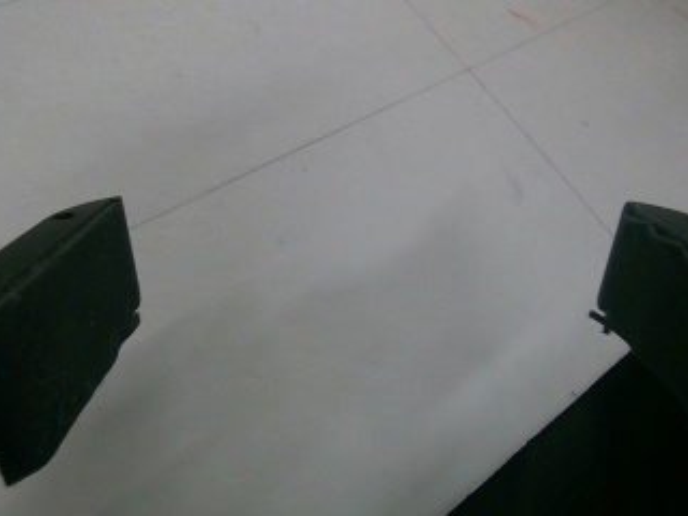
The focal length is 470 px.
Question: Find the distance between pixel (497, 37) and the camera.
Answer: ~18.3 centimeters.

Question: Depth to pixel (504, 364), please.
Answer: ~13.3 centimeters.

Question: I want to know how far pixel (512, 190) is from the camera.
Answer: ~15.7 centimeters.

